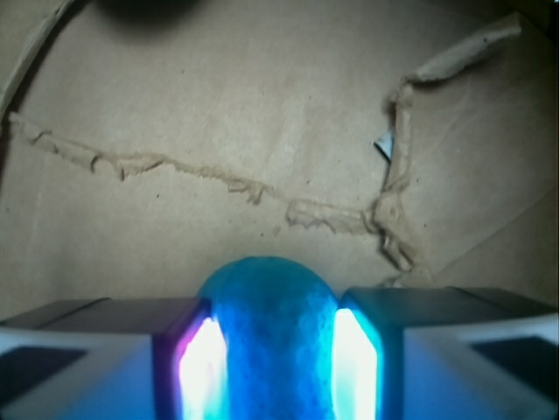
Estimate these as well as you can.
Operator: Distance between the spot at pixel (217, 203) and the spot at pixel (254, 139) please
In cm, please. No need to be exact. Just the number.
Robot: 2
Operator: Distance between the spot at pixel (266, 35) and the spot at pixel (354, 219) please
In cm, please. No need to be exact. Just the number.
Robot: 6
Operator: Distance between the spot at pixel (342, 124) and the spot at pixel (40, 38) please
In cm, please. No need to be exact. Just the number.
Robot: 9
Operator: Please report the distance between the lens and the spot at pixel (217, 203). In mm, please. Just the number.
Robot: 75
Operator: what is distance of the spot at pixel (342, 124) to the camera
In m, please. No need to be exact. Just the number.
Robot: 0.08
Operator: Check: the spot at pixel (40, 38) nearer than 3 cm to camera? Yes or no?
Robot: No
